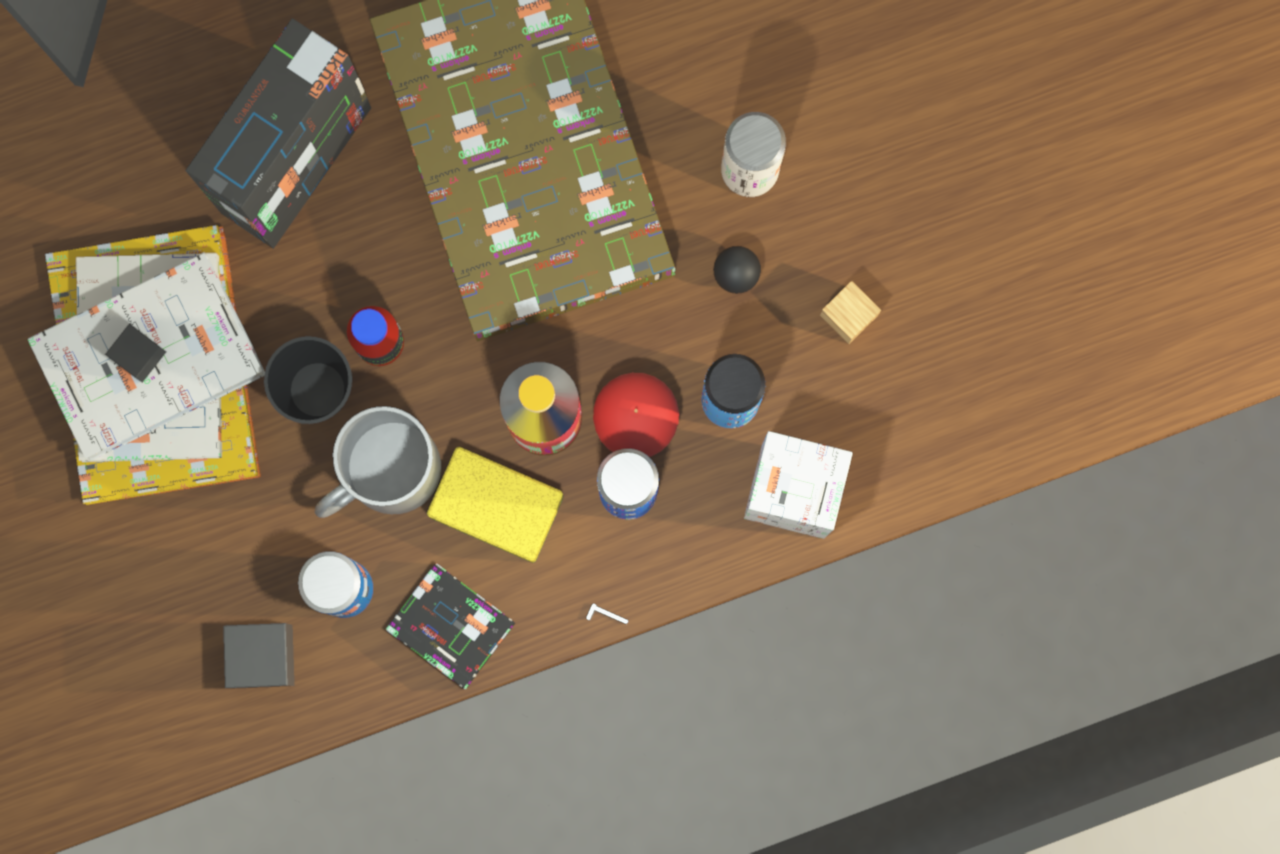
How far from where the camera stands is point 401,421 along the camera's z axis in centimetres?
262.7

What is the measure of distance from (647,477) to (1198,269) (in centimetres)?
56.2

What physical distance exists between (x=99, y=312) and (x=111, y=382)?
64mm

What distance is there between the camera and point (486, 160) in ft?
8.61

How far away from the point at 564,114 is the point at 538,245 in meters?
0.12

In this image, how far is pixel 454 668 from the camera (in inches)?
102.70

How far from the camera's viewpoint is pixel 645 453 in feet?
8.53

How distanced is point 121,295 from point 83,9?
0.892 ft

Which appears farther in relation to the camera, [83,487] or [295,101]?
[83,487]

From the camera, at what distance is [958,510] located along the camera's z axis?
2.65 metres

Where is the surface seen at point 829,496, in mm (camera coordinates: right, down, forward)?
(164, 60, 2516)

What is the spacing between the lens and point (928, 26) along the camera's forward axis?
2.69 metres

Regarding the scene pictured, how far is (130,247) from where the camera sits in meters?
2.65

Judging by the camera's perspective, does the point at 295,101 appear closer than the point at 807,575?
Yes

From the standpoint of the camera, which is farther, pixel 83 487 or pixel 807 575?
pixel 807 575

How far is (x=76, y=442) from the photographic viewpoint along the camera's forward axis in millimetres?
2629

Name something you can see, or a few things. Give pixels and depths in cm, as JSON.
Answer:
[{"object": "block", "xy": [258, 655], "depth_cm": 257.7}, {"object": "bottle", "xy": [541, 408], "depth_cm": 244.2}]

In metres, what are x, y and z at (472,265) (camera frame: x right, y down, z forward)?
(-0.151, -0.146, 2.613)
